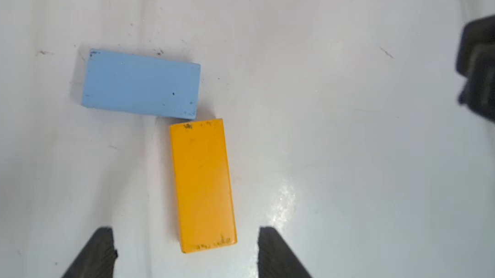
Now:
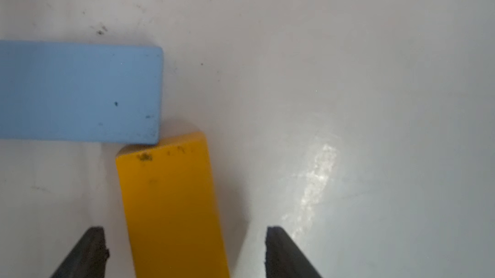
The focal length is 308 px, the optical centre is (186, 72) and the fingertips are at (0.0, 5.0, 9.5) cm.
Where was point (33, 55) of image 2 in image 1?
[126, 62]
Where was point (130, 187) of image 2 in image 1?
[177, 143]
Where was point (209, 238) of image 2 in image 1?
[223, 180]
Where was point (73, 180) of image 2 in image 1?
[135, 143]
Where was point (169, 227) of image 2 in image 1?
[200, 169]
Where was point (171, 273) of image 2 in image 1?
[199, 197]
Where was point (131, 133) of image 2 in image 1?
[181, 112]
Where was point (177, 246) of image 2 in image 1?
[204, 181]
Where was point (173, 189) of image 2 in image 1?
[203, 146]
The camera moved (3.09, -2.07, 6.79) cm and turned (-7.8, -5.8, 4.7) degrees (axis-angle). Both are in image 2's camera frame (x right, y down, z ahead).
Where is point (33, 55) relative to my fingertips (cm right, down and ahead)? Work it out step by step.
In image 1: (126, 62)
Lens distortion: small
With the camera's turn undone = (126, 62) rotated by (7.8, 5.8, -4.7) degrees = (155, 24)
Shift in x = 155 − 33 = 122 px
Pixels from centre = 155 − 186 = -31 px
Depth = (focal length × move right − pixels from centre × move ahead) / shift = (308 × 3.09 − (-31) × 6.79) / 122 = (951.72 − (-210.49)) / 122 = 1162.21 / 122 = 9.5 cm
Right of the camera = (x − centre x) × depth / focal length = (33 − 186) × 9.5 / 308 = -4.7 cm
Down from the camera = (y − centre y) × depth / focal length = (55 − 72) × 9.5 / 308 = -0.5 cm
From the fingertips = (right, down, depth) − fingertips = (-4.7, -0.5, 9.5) − (0.0, 5.0, 9.5) = (-4.7, -5.5, 0.0) cm
Between the fingers? no
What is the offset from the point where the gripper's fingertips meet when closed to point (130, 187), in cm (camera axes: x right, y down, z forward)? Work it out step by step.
In image 1: (177, 143)
Lens distortion: small
With the camera's turn undone = (177, 143) rotated by (7.8, 5.8, -4.7) degrees = (212, 99)
Shift in y = 99 − 187 = -88 px
Pixels from centre = 99 − 72 = 27 px
Depth = (focal length × move down − pixels from centre × move ahead) / shift = (308 × (-2.07) − 27 × 6.79) / (-88) = (-637.56 − 183.33) / (-88) = -820.89 / (-88) = 9.3 cm
Right of the camera ≈ -1.7 cm
Down from the camera ≈ 3.3 cm
From the fingertips = (right, down, depth) − fingertips = (-1.7, 3.3, 9.3) − (0.0, 5.0, 9.5) = (-1.7, -1.7, -0.2) cm
Between the fingers? maybe
